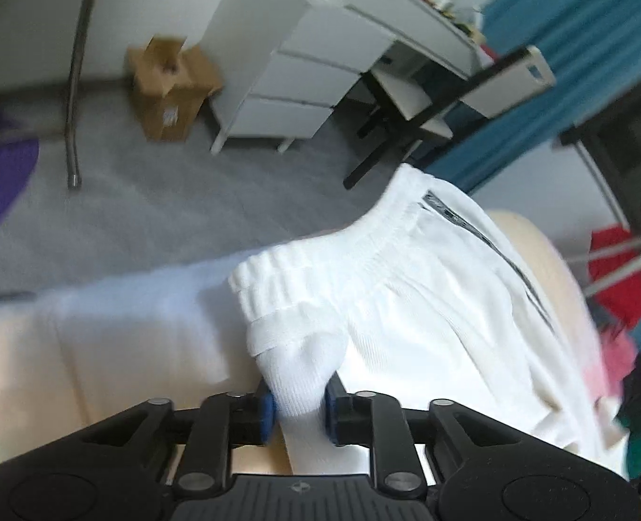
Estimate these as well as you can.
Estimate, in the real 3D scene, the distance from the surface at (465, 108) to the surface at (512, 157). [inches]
13.7 in

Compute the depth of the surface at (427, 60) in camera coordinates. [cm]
167.5 cm

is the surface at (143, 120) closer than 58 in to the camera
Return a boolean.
true

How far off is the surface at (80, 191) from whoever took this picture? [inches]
32.5 in

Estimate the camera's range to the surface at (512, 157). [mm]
1588 mm

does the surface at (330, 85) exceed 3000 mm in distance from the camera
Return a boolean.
false

